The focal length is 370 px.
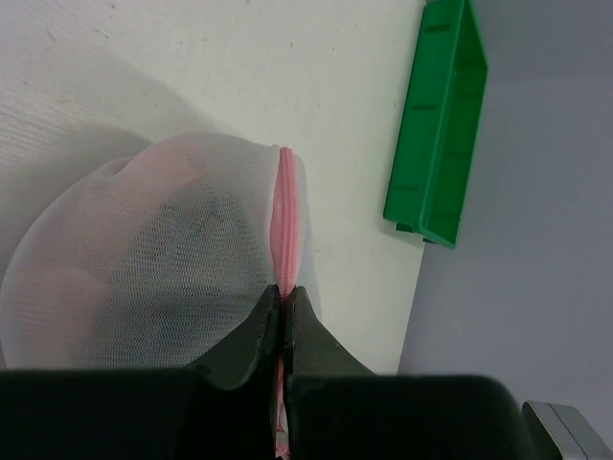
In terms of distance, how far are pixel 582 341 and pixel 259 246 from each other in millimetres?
709

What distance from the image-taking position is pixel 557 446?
15.8 cm

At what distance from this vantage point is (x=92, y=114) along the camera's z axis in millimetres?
206

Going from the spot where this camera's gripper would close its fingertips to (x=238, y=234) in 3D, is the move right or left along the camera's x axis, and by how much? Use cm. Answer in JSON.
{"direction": "left", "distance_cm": 2.4}

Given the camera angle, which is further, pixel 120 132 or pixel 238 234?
pixel 120 132

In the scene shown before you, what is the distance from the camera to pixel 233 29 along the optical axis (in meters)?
0.278

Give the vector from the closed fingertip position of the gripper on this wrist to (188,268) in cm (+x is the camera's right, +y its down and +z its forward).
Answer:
(-4.5, -0.9, 1.1)

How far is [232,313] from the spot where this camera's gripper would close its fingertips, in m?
0.026

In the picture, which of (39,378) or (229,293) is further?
(229,293)

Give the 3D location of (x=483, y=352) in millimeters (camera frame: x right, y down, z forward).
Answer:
(327, 229, 711)

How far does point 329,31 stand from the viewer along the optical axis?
0.378m

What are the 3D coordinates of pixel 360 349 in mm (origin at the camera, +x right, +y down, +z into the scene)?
(72, 176, 565)

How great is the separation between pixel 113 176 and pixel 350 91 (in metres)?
0.317

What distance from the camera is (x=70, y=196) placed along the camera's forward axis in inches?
7.08

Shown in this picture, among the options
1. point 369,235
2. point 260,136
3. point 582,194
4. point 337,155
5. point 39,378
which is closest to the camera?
point 39,378

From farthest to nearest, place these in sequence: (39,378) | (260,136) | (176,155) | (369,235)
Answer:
1. (369,235)
2. (260,136)
3. (176,155)
4. (39,378)

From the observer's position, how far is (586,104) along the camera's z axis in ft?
2.313

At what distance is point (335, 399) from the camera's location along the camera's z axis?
1.27 inches

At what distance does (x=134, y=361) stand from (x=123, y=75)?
0.165 m

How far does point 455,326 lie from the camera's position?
74.6 cm

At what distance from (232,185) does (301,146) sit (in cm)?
20.7

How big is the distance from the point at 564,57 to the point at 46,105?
807 millimetres

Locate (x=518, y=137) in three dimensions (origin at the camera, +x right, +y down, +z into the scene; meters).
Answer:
(0.420, -0.195, 0.755)

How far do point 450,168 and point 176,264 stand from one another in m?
0.678

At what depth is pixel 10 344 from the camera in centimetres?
16.0

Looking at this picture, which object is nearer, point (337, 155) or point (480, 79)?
point (337, 155)

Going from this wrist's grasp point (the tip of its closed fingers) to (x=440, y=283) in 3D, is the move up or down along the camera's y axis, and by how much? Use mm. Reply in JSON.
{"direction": "down", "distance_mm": 80}
